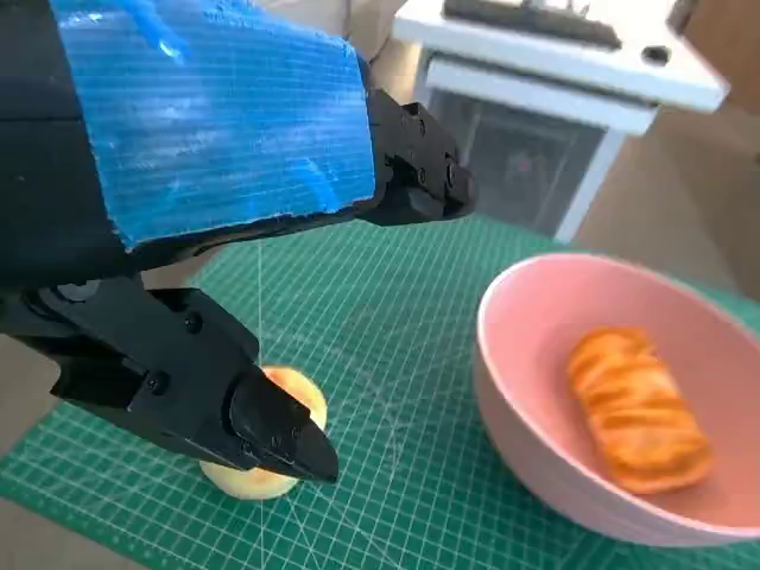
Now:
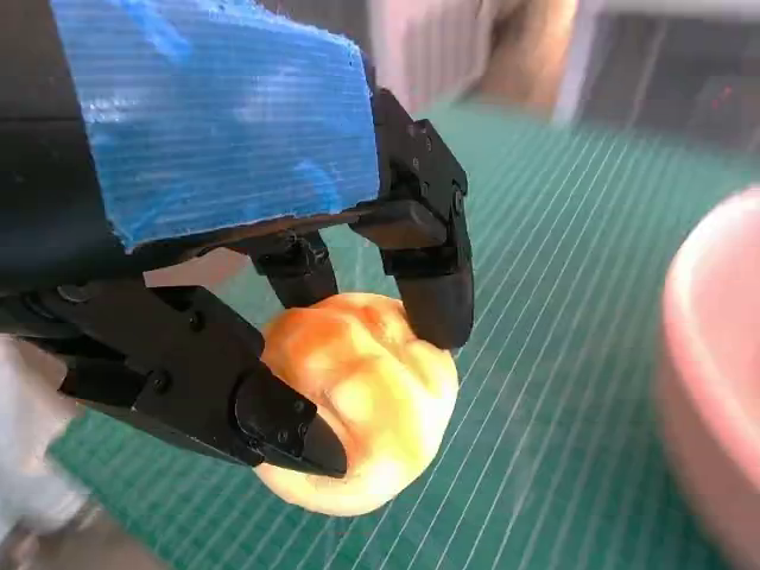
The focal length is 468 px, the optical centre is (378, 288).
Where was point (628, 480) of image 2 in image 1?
[463, 444]
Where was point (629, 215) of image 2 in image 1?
[459, 265]
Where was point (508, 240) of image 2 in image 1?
[376, 283]
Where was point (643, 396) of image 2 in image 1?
[470, 390]
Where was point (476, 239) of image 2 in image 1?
[351, 285]
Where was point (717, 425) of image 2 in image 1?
[503, 391]
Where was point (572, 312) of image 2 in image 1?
[424, 336]
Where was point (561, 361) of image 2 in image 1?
[417, 371]
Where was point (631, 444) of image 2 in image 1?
[464, 422]
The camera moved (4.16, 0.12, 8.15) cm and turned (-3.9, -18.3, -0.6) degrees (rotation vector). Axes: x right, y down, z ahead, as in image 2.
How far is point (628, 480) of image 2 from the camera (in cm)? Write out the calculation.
In image 1: (463, 444)
Lens distortion: small
Without the rotation = (463, 444) rotated by (3.9, 18.3, 0.6) degrees = (627, 427)
Parallax in y = 427 - 480 = -53 px
Pixels from centre = 427 - 288 = 139 px
Depth = (focal length * move down - pixels from centre * move ahead) / parallax = (468 * 0.12 - 139 * 8.15) / (-53) = (56.16 - 1132.85) / (-53) = -1076.69 / (-53) = 20.3 cm
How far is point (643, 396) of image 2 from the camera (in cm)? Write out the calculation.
In image 1: (470, 390)
Lens distortion: small
Without the rotation = (470, 390) rotated by (3.9, 18.3, 0.6) degrees = (638, 369)
Parallax in y = 369 - 396 = -27 px
Pixels from centre = 369 - 288 = 81 px
Depth = (focal length * move down - pixels from centre * move ahead) / parallax = (468 * 0.12 - 81 * 8.15) / (-27) = (56.16 - 660.15) / (-27) = -603.99 / (-27) = 22.4 cm
